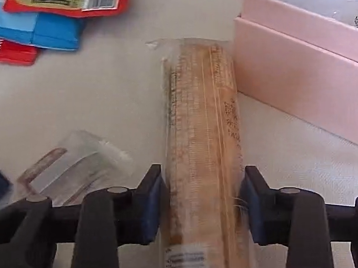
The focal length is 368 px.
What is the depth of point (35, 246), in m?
0.07
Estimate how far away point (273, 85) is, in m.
0.20
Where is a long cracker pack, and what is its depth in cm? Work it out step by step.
Position in the image: (201, 119)
Edges: (166, 158), (241, 155)
Size in the image = √((241 - 166)² + (158 - 155)²) = 75 px
Real size ≈ 2.9 cm
Distance from the camera = focal length · real size / size in the image = 368 · 2.9 / 75 = 14.2 cm
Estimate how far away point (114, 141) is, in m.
0.19
